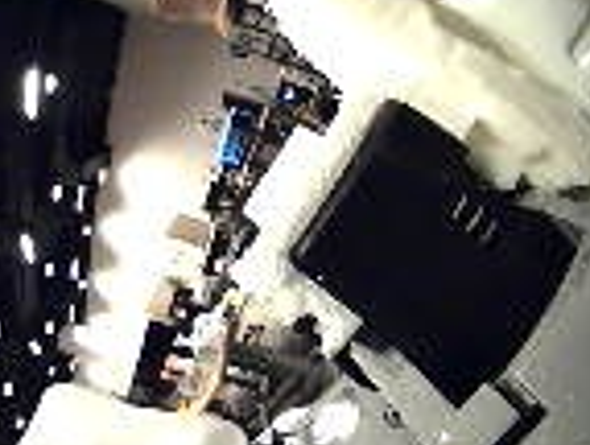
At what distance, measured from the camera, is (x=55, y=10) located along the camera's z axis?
10.407 feet

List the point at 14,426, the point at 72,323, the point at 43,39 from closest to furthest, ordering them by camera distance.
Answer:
1. the point at 43,39
2. the point at 14,426
3. the point at 72,323

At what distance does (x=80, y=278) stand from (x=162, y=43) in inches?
220.39

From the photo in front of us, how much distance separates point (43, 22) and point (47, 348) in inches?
256.48

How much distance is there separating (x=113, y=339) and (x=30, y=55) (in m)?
6.532

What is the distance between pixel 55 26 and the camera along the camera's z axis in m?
3.304

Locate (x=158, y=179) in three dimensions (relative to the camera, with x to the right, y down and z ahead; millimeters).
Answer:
(-2642, -928, 5864)

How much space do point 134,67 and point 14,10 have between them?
282.8 centimetres

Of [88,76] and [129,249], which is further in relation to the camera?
[129,249]

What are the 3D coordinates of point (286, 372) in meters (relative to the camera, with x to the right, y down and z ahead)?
(-0.007, 0.925, 1.859)

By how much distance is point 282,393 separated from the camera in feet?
8.075

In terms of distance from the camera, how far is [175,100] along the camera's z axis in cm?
540.7

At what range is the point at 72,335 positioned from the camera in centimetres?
627.7

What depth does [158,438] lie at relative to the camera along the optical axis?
0.702 feet

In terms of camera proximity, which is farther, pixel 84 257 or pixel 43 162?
pixel 84 257

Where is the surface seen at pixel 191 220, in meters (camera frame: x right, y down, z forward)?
(-1.957, -0.063, 5.874)

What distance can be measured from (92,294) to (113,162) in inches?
137.76

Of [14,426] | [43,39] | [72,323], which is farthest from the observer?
[72,323]

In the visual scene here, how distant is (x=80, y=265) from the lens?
235.86 inches

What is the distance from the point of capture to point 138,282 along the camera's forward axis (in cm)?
642.2

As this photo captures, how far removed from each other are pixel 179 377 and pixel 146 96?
5.564 metres

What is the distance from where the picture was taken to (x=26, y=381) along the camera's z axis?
4267mm
